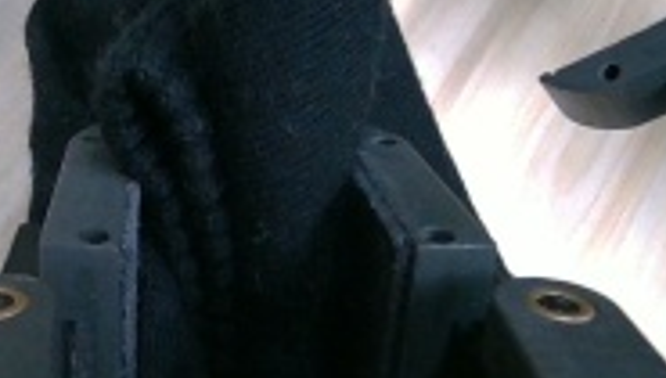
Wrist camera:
Is the sock at pixel <246, 117> in excess of 0.036 m from the lens? Write 1 for yes and 0 for no. Answer: 1
The point at <340, 203> or the point at <16, 181>: which one is nearer the camera? Answer: Pretty sure it's the point at <340, 203>.
Of the point at <570, 142> and the point at <135, 145>, which is a longer way from the camera? Answer: The point at <570, 142> is deeper.
Range to the point at <549, 66>? Answer: Somewhere near 0.236 m.
Is the point at <268, 73> at less than 0.05 m from the camera? Write 1 for yes and 0 for no. Answer: 0
I'm wondering how far the point at <570, 142> is from the sock at pixel <246, 117>. Answer: Straight line: 0.169 m.
How far is the point at <1, 325> from where the picture was taken? Answer: 0.064 m, roughly.
